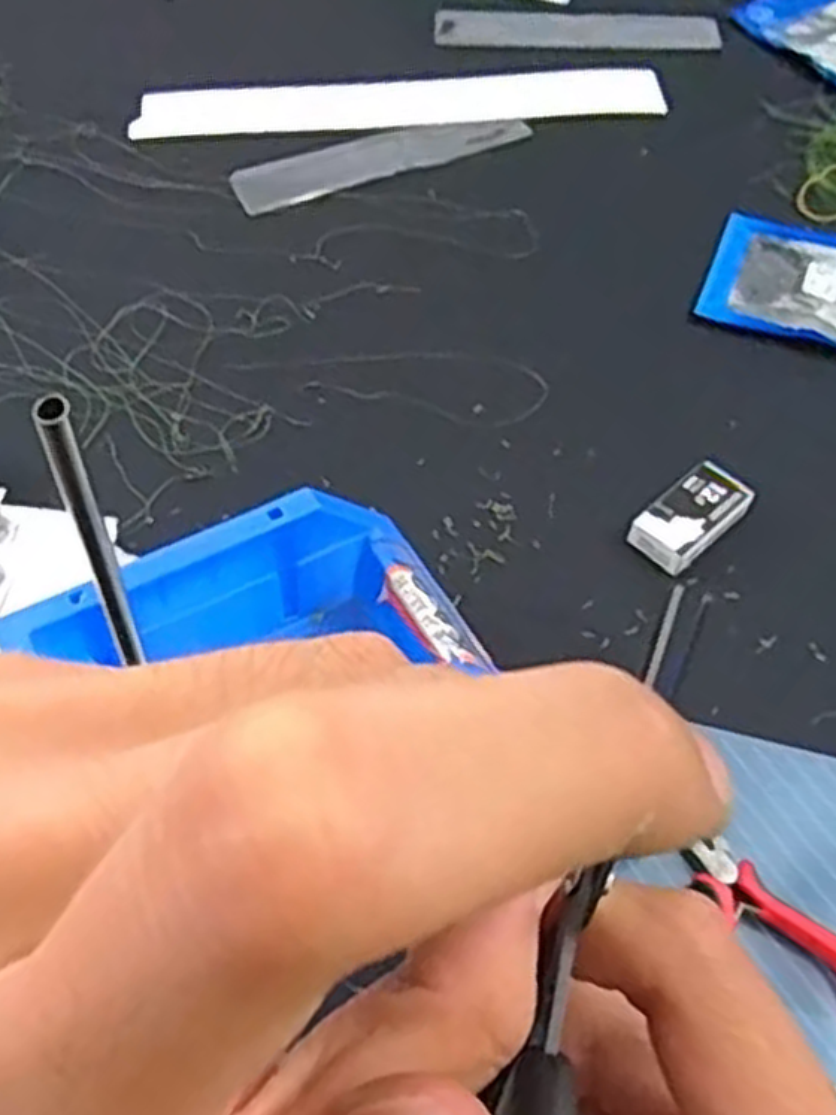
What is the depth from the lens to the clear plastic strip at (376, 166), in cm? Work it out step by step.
Edge pixels: (237, 200), (522, 122)
Physical size across the view ≈ 19.5 cm
Apparent size = √((522 - 237)² + (200 - 122)²) = 295 px
Focal length ≈ 1050 px
Depth = focal length · physical size / apparent size = 1050 · 19.5 / 295 = 69.4 cm
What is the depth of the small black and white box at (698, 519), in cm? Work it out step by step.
Edge pixels: (645, 558), (733, 476)
Physical size across the view ≈ 6.0 cm
Apparent size = √((733 - 645)² + (558 - 476)²) = 120 px
Depth = focal length · physical size / apparent size = 1050 · 6.0 / 120 = 52.5 cm
